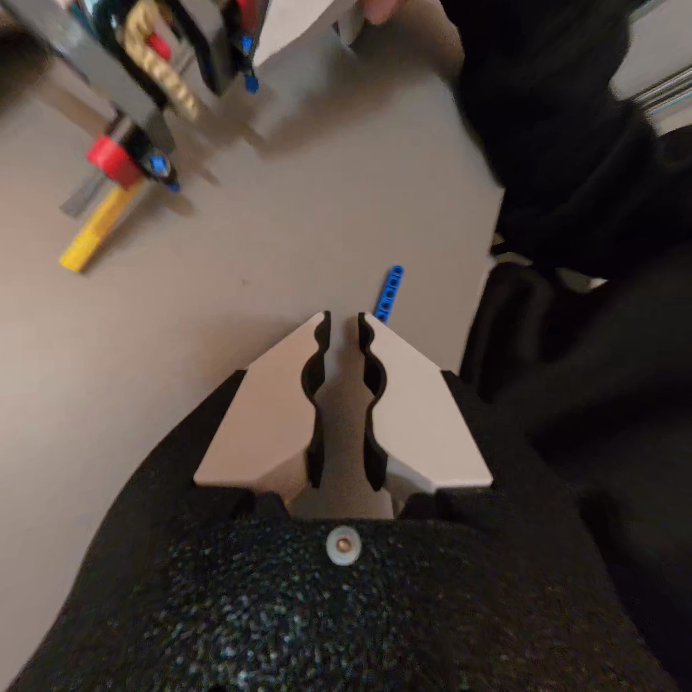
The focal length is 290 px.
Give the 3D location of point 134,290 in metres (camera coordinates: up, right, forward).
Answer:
(0.021, -0.080, 0.109)

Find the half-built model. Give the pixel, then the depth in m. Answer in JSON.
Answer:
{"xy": [157, 67], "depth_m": 0.076}

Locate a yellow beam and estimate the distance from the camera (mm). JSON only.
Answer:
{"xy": [97, 228], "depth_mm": 96}

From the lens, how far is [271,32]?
8.7cm

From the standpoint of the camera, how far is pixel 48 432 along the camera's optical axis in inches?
3.76

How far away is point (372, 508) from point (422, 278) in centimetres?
14.9

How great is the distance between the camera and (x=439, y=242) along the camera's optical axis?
0.212 m

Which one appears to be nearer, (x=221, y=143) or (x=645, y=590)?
(x=221, y=143)

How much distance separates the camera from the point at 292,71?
0.149 m

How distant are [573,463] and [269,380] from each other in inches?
8.50

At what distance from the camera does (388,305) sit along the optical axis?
0.575ft

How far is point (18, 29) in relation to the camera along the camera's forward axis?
0.090 meters

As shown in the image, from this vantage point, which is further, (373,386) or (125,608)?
(373,386)

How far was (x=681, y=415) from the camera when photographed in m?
0.175

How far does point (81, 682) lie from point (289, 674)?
0.087 feet

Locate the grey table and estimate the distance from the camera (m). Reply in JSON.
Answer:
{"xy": [280, 232], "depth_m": 0.144}

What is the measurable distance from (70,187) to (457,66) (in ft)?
0.930

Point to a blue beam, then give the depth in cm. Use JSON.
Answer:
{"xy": [389, 292], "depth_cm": 17.7}

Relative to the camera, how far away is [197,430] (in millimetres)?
75

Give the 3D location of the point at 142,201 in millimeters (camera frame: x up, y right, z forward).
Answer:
(56, -78, 112)

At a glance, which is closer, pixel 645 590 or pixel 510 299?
pixel 645 590
